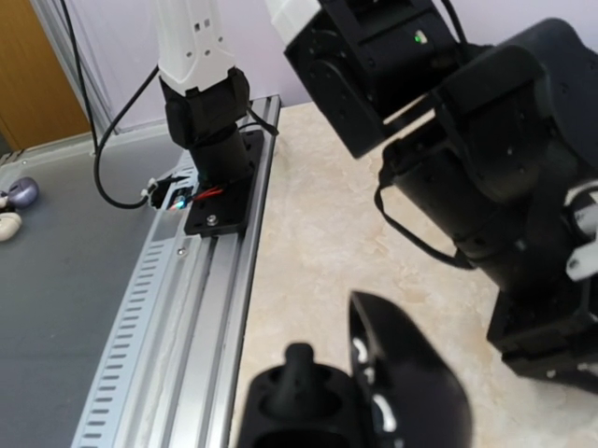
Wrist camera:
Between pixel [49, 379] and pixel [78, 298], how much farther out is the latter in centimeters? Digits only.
7.7
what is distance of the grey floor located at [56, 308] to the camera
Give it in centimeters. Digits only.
46.7
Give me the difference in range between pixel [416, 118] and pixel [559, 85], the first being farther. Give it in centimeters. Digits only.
5.8
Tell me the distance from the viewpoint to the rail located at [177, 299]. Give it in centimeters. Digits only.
43.5
